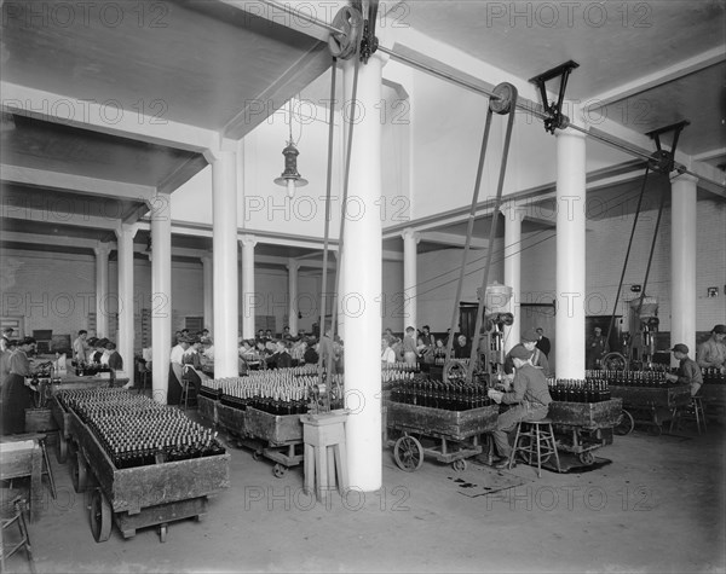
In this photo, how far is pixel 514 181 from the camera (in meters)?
12.5

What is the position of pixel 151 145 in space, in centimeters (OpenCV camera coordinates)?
(-382, -256, 959)

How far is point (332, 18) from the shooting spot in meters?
5.85

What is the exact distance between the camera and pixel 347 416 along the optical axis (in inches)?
222

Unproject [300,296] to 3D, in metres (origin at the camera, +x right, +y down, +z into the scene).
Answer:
(-2.98, 0.46, 25.30)

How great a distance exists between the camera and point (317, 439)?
537cm

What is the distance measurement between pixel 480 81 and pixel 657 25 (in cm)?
221

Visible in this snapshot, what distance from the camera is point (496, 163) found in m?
13.7

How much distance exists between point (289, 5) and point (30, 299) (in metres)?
17.2

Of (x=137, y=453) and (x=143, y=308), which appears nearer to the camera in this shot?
(x=137, y=453)

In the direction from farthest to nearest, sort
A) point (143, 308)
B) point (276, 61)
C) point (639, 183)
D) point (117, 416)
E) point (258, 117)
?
point (143, 308) > point (639, 183) > point (258, 117) > point (276, 61) > point (117, 416)

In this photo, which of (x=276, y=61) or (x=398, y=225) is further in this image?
(x=398, y=225)

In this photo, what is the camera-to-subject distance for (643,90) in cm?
802

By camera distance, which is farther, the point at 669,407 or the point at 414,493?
the point at 669,407

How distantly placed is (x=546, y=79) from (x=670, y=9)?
1.79 metres

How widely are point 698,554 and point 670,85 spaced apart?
22.0ft

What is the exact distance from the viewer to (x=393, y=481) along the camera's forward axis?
5.93m

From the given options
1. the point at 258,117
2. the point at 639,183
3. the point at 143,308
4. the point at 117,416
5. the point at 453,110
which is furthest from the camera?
the point at 143,308

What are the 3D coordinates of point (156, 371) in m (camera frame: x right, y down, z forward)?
(-4.56, 1.87, 11.70)

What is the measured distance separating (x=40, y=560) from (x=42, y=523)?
831 mm

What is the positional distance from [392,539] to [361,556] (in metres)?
0.39

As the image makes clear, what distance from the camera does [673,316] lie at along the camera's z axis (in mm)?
10953

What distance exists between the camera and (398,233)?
16750mm
